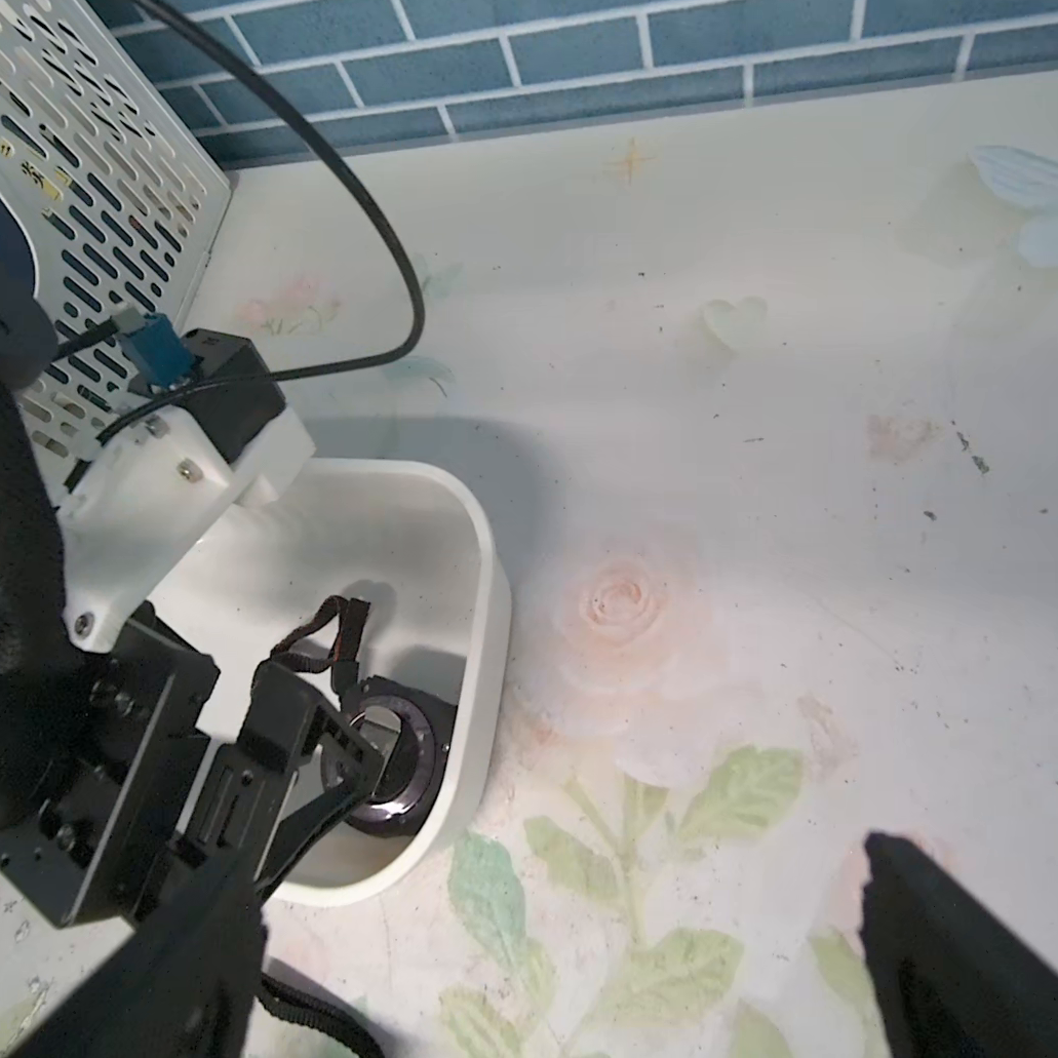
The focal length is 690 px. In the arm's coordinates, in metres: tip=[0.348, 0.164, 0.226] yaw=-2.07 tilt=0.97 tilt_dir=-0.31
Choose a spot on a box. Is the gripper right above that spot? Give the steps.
Box: at (491, 605)
Spot straight below the gripper: (689, 870)
Offset right in the picture ≈ -0.067 m
Offset up in the picture ≈ 0.090 m
Picture right, in the arm's axes = (cos(yaw), sin(yaw)) = (cos(-2.07), sin(-2.07)) = (-0.479, -0.878)
Picture up, in the arm's axes = (-sin(yaw), cos(yaw)) = (0.878, -0.479)
Move = offset right × picture right + offset up × picture up = -0.067 × (-0.479, -0.878) + 0.090 × (0.878, -0.479) = (0.111, 0.016) m
Goal = tip + move = (0.348, 0.164) + (0.111, 0.016) = (0.459, 0.180) m
Distance to move = √(0.111² + 0.016²) = 0.112 m
Lined up (within 0.02 m)? 0.112 ≥ 0.02, so no
